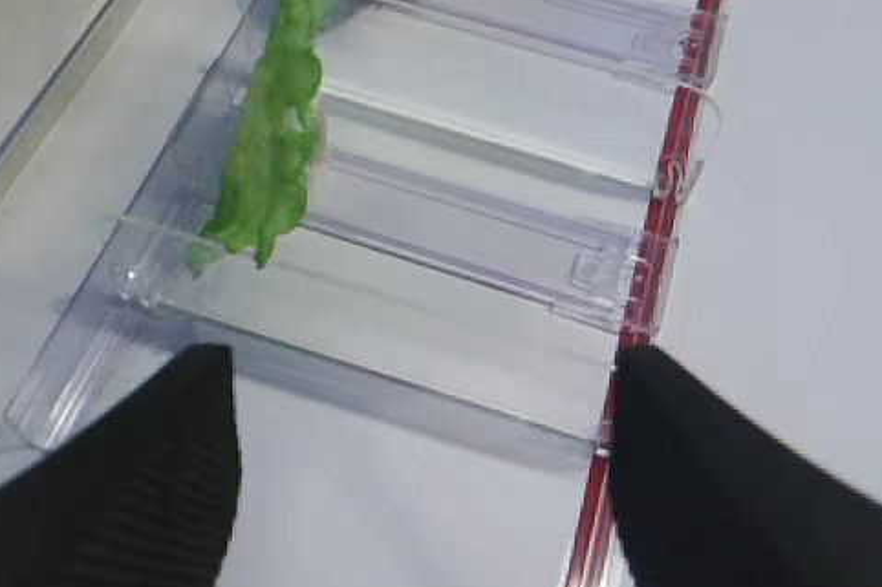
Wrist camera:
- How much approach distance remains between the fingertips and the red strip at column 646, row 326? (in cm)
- Approx. 16.7 cm.
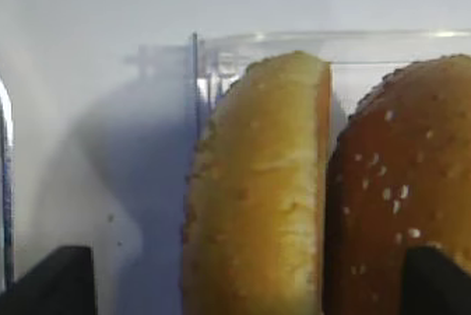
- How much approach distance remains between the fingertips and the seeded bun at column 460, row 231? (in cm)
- Approx. 0.8 cm.
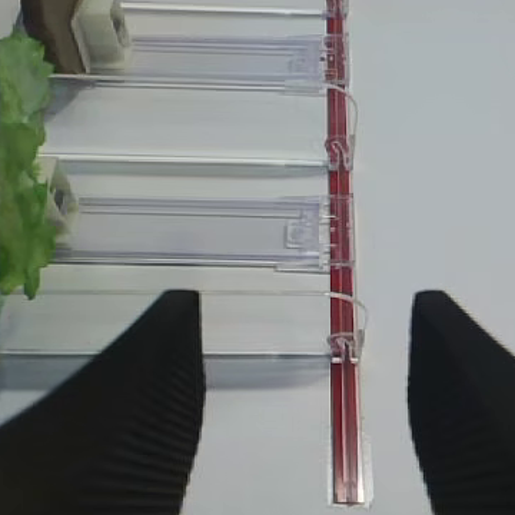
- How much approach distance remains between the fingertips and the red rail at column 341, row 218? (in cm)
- Approx. 20.5 cm.
